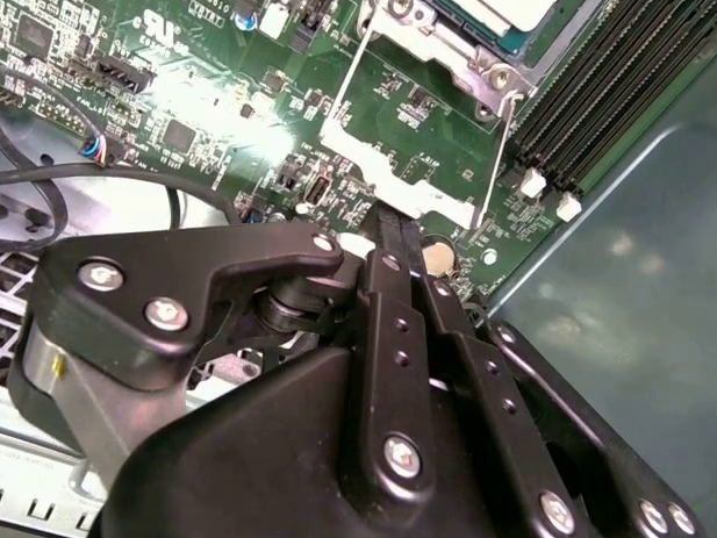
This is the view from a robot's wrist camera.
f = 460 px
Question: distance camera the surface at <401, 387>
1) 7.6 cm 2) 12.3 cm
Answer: 1

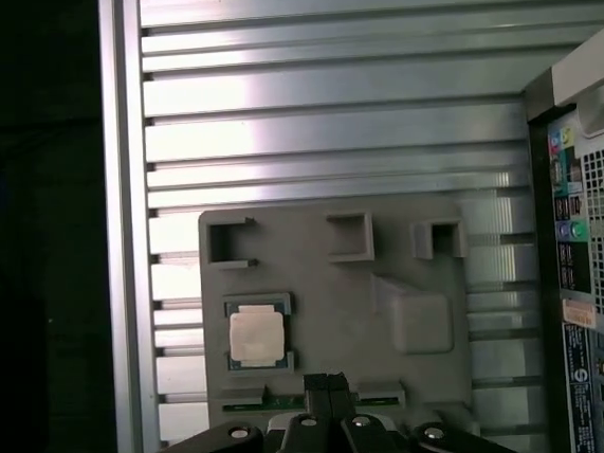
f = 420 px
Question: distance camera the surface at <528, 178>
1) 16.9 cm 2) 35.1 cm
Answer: 2

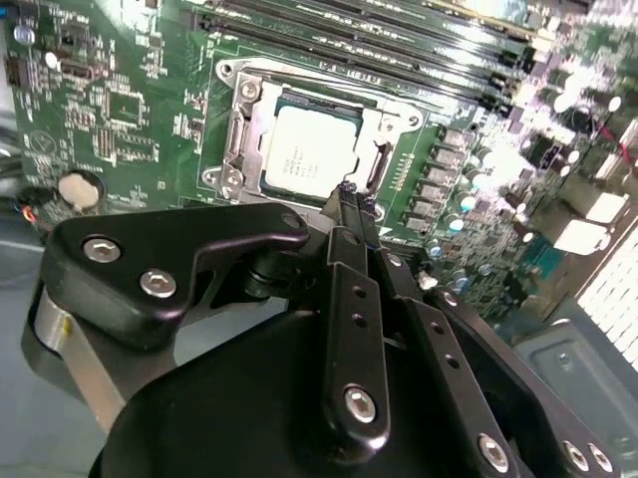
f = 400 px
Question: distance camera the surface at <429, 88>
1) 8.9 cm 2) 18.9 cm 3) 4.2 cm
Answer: 2

